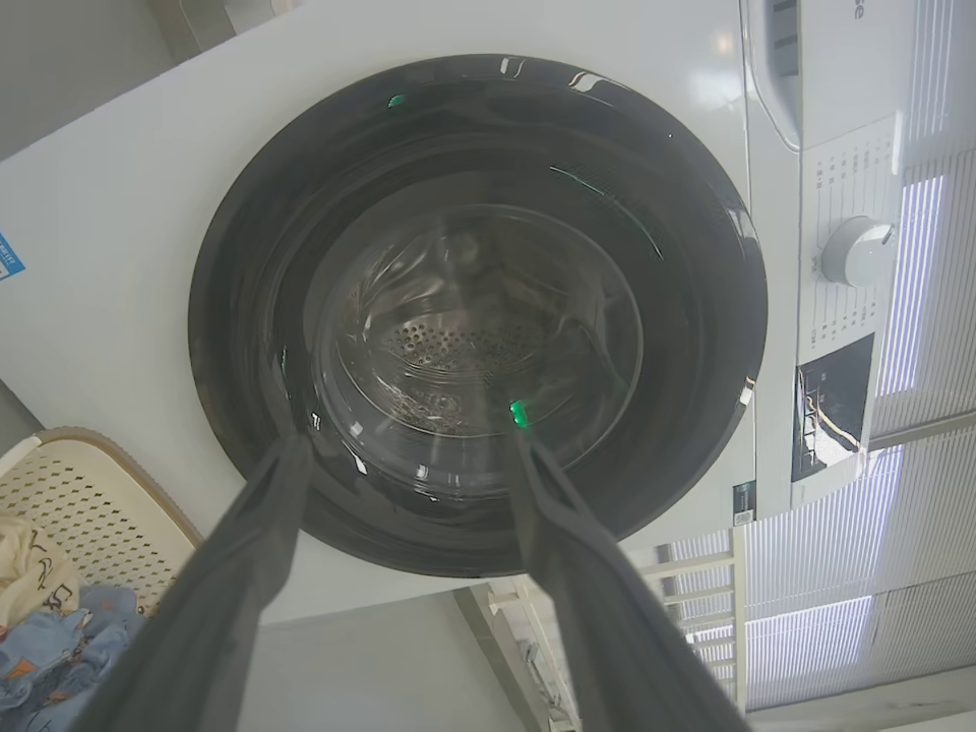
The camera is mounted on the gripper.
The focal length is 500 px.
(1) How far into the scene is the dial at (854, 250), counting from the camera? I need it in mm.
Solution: 377 mm.
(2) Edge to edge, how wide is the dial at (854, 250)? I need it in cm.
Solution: 4.8 cm.
